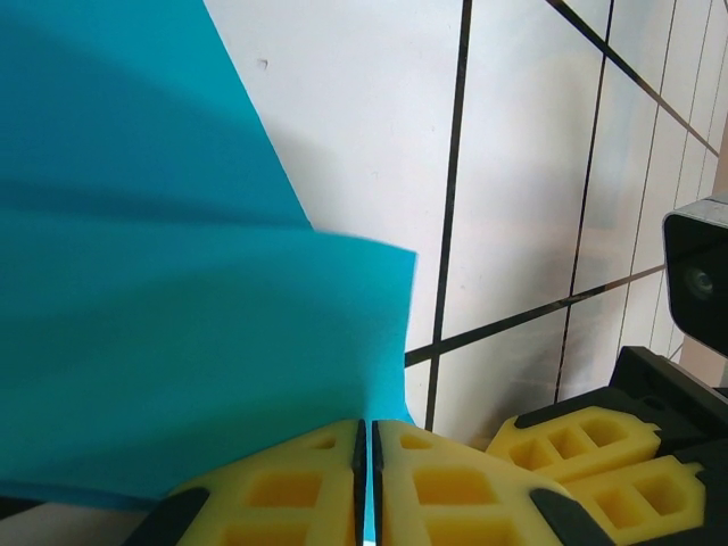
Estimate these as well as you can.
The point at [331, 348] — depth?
Maybe 0.088 metres.
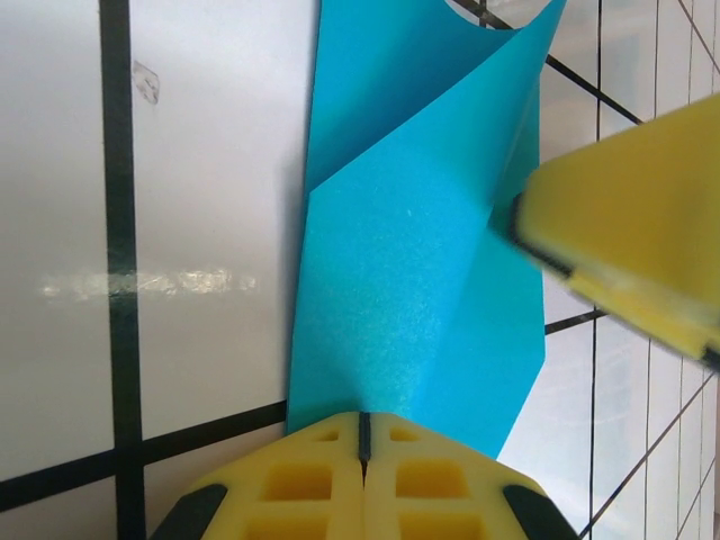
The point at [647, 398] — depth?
Maybe 0.277 metres.
